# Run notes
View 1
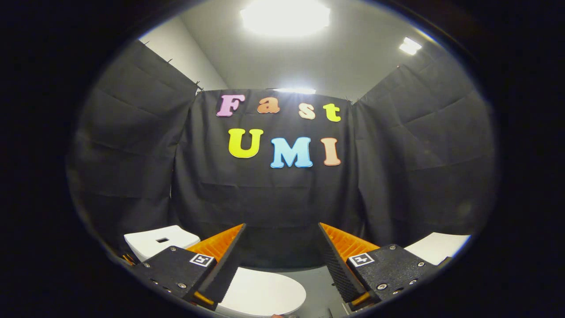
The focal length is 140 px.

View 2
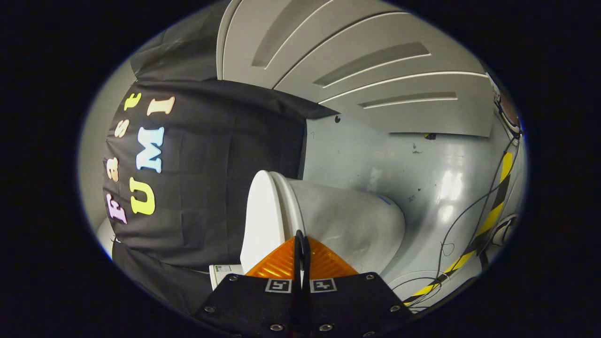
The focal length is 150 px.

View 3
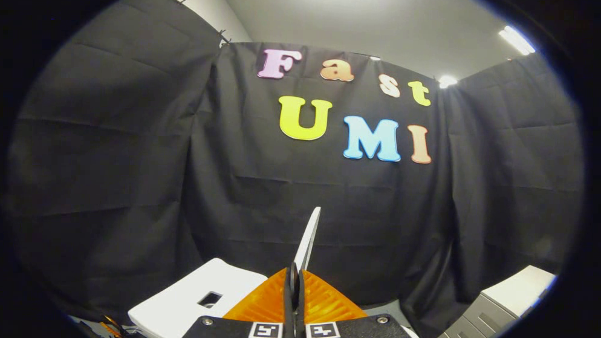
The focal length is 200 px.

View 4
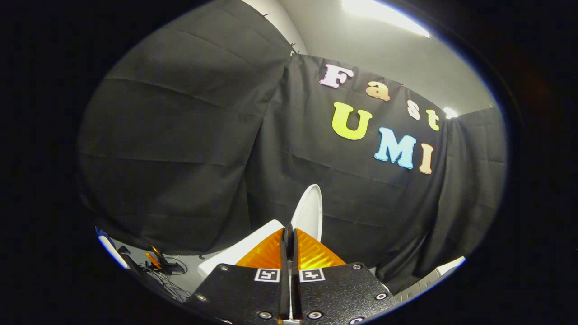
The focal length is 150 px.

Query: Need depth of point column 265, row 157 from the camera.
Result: 1017 mm.
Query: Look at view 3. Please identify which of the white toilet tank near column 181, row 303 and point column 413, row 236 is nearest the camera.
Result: The white toilet tank near column 181, row 303.
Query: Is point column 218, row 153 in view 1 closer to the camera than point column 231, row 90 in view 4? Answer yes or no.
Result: No.
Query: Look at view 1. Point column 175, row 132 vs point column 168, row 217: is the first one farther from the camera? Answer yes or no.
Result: Yes.
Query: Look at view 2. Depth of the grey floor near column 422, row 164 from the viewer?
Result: 366 mm.
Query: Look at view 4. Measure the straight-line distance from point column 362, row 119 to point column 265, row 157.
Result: 829 mm.
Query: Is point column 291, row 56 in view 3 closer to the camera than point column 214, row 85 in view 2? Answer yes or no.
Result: No.
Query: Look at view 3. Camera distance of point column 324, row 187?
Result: 1077 mm.
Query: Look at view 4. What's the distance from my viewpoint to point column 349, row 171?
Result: 1013 mm.
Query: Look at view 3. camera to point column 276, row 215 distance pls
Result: 1026 mm.
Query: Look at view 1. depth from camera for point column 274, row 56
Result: 2156 mm.
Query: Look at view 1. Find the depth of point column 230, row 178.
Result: 1133 mm.
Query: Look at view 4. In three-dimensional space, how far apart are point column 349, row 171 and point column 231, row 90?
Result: 996 mm.
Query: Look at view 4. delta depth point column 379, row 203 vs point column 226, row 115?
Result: 217 mm.
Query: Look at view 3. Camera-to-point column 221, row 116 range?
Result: 1048 mm.
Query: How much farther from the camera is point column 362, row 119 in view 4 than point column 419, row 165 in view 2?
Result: 667 mm.
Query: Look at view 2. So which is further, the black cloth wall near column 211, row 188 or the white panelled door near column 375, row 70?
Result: The black cloth wall.
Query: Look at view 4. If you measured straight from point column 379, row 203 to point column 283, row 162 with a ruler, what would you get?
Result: 816 mm.
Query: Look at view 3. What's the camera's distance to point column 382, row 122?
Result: 1193 mm.
